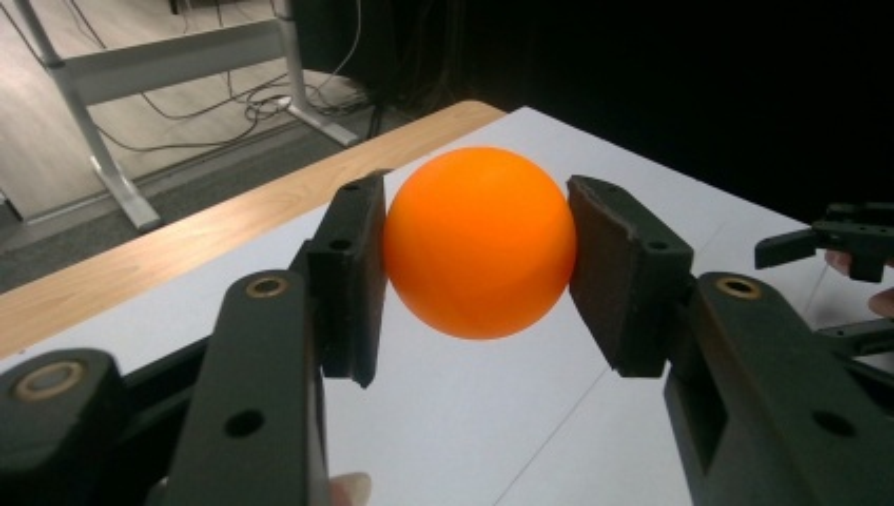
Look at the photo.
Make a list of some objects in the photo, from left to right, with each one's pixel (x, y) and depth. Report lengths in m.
1. metal table frame: [87, 81]; 1.436 m
2. black cable: [254, 110]; 2.125 m
3. black cable: [374, 127]; 2.031 m

